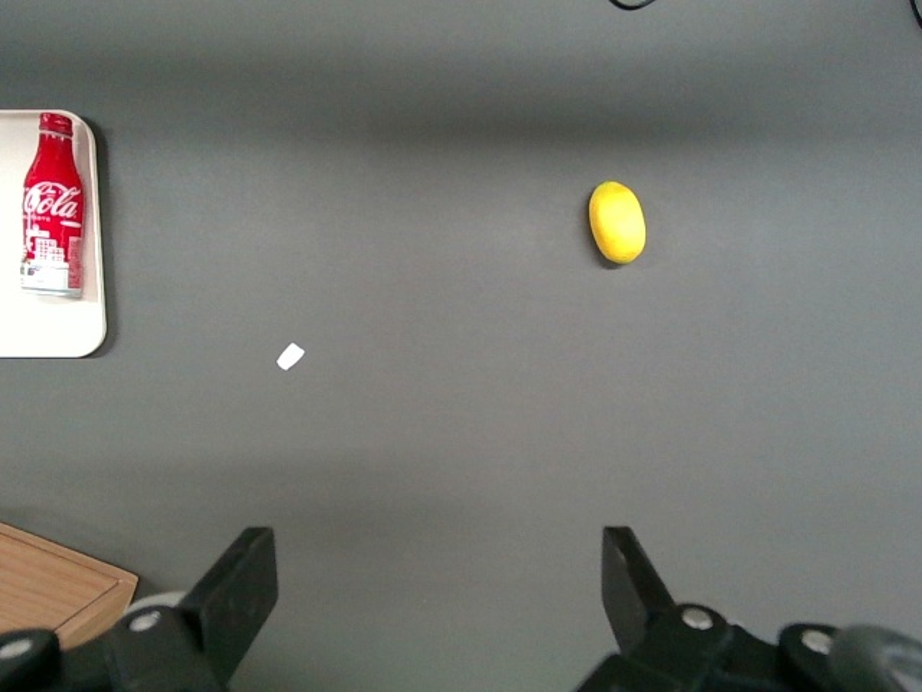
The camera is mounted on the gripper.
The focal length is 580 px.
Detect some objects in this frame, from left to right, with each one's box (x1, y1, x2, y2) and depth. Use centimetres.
1. small white eraser: [277, 343, 305, 371], 57.8 cm
2. yellow lemon: [589, 182, 645, 264], 52.6 cm

